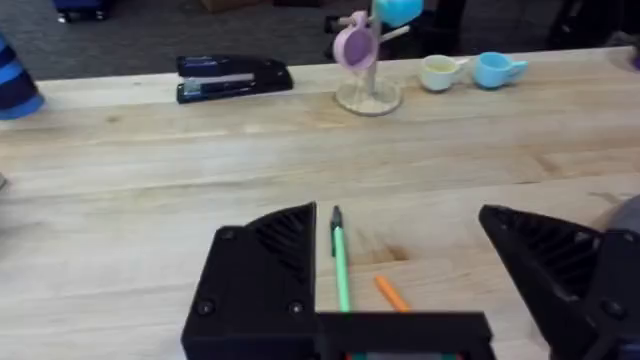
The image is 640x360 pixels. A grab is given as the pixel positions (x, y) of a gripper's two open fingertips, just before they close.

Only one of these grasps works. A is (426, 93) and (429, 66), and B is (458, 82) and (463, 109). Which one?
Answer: A

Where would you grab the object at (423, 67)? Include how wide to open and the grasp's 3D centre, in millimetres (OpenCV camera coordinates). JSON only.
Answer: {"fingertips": [[412, 77], [464, 84]], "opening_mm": 83, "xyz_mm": [198, -168, 595]}

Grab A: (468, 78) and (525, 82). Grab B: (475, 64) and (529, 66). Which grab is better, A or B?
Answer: A

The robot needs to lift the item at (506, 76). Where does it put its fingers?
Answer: [[467, 73], [523, 79]]

